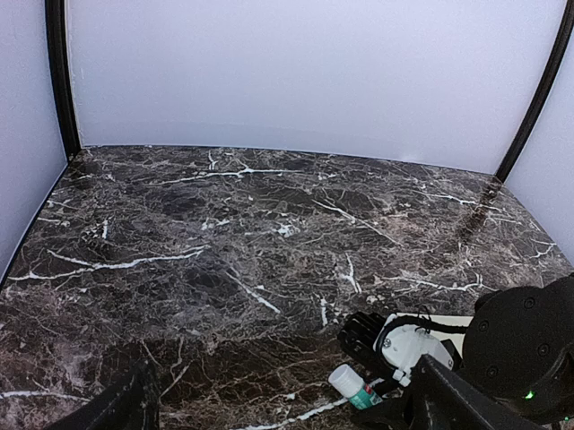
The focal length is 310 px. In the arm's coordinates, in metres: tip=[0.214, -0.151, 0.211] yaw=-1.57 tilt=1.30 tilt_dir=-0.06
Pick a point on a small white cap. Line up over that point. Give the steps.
Small white cap: pixel (343, 378)
Going straight down, the gripper lands: below the image
Offset right in the image ~ 0.083 m
Offset up in the image ~ 0.059 m
Image right, in the arm's axes = (cos(yaw), sin(yaw)) = (cos(-1.57), sin(-1.57)) = (0.001, -1.000)
Image up, in the arm's axes = (-sin(yaw), cos(yaw)) = (1.000, 0.001)
Move = offset right * image right + offset up * image up = 0.083 * (0.001, -1.000) + 0.059 * (1.000, 0.001) = (0.059, -0.083) m
New position = tip + move = (0.214, -0.151) + (0.059, -0.083) = (0.273, -0.234) m
Length of the move = sqrt(0.059**2 + (-0.083)**2) = 0.102 m
Lined up before the move (within 0.02 m)? 0.102 >= 0.02, so no
